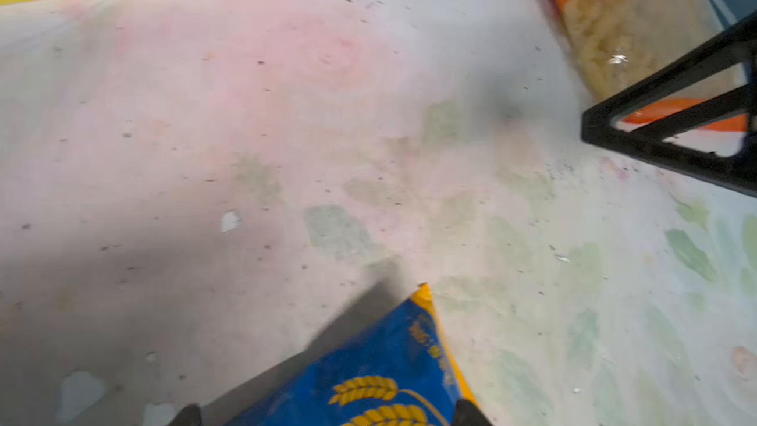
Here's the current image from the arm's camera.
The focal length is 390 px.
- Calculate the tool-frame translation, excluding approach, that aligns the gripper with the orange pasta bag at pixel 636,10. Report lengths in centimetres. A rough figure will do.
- 26 centimetres right and 7 centimetres up
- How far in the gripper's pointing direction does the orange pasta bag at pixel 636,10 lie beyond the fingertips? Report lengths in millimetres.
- 287 millimetres
